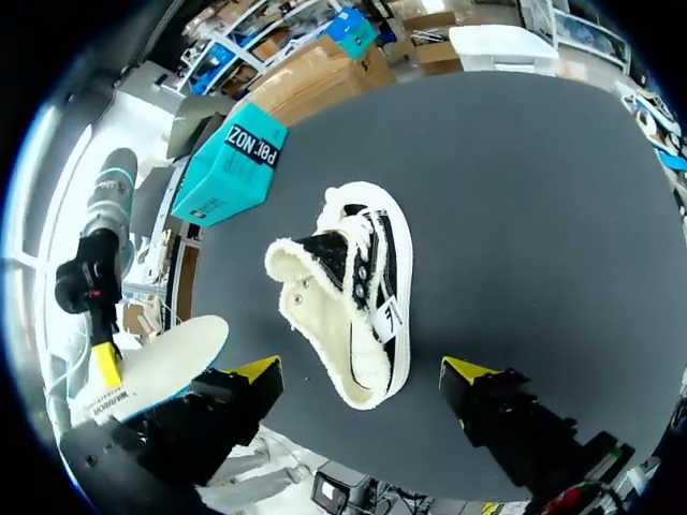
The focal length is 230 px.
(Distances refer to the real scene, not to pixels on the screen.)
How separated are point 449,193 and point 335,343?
0.220 m

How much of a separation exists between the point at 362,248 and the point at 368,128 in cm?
27.1

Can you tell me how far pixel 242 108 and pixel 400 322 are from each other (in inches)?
20.76

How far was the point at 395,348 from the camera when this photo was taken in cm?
21.3

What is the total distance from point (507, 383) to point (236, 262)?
515mm

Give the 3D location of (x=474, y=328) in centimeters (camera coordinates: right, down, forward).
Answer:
(12.2, 5.8, 20.7)

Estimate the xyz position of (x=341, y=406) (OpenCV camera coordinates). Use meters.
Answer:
(-0.021, 0.179, 0.266)

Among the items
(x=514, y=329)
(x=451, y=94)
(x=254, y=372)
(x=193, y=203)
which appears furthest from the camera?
(x=193, y=203)

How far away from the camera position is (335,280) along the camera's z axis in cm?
17.1

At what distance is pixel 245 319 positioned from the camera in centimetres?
40.2

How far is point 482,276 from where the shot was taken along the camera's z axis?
0.214m

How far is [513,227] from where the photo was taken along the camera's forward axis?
0.664 ft

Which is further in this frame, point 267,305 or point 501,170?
point 267,305

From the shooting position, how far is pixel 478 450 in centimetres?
16.9

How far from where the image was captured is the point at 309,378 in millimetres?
299

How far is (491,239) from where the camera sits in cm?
21.4

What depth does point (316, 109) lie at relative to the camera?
0.697 m

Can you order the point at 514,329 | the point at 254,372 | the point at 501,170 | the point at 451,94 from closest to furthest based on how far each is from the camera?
the point at 254,372 < the point at 514,329 < the point at 501,170 < the point at 451,94

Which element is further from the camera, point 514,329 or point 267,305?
point 267,305

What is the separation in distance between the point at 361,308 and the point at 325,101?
838 mm

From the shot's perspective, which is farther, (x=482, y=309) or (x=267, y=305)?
(x=267, y=305)

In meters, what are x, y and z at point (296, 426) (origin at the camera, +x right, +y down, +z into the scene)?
(-0.100, 0.251, 0.298)
